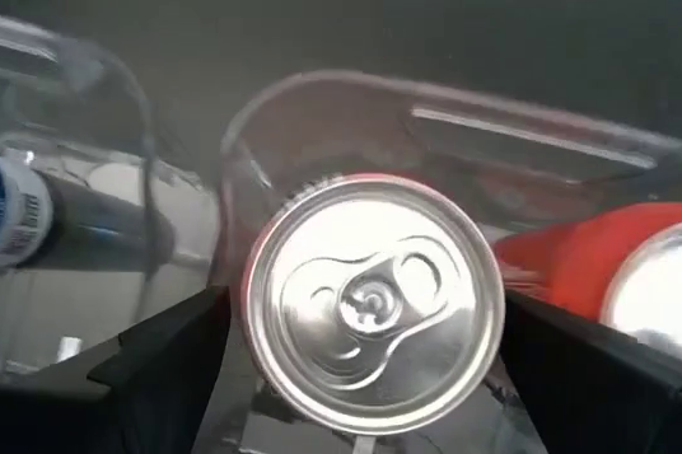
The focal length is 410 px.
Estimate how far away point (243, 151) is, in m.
0.225
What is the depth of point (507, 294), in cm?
10.0
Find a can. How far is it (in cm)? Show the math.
Position in the image: (374, 308)
Opposite edges: (280, 212), (465, 397)
Size in pixels = sqrt((465 - 280)^2 + (397 - 212)^2) = 262 px
True size: about 4.9 cm
Distance from the camera = focal length * true size / size in pixels = 410 * 4.9 / 262 = 7.7 cm
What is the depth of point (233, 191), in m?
0.222
